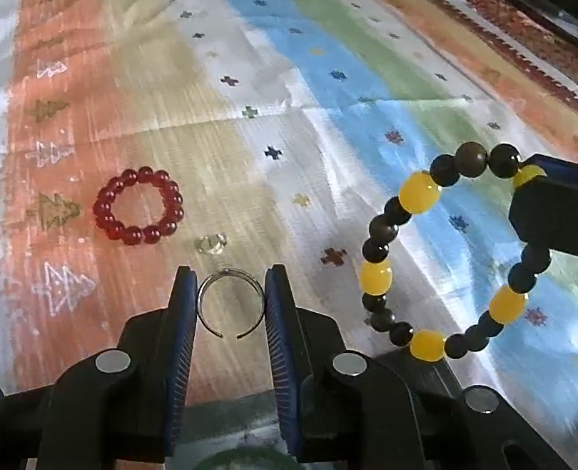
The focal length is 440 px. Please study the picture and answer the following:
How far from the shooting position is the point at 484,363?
0.288 meters

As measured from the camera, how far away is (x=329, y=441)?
7.2cm

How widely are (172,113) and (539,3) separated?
3.745ft

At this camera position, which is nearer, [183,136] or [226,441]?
[226,441]

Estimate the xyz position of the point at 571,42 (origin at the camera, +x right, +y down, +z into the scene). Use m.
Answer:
(0.738, -0.445, 0.867)

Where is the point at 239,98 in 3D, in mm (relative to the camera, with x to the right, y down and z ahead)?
(-49, -138, 427)

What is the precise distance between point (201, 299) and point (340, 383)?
20.7 cm

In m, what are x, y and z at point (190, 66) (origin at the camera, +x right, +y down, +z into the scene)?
(-0.107, -0.185, 0.450)

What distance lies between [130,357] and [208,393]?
0.571 ft

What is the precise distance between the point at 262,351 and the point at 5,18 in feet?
1.735

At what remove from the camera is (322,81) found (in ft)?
1.592

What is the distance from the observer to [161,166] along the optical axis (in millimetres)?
347

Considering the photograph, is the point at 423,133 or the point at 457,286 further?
the point at 423,133

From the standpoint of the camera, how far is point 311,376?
3.26 inches

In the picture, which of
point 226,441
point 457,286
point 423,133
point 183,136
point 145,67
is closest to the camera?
point 226,441

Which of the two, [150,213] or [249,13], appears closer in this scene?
[150,213]

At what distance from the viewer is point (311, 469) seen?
0.715 ft

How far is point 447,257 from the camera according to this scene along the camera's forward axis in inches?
13.81

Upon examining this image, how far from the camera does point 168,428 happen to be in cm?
7.1

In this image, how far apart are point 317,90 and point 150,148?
0.208 m

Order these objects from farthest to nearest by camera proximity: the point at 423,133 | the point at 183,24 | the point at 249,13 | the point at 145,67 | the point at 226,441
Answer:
the point at 249,13 → the point at 183,24 → the point at 423,133 → the point at 145,67 → the point at 226,441

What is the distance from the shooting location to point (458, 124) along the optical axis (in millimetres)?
507

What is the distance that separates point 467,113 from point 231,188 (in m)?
0.360
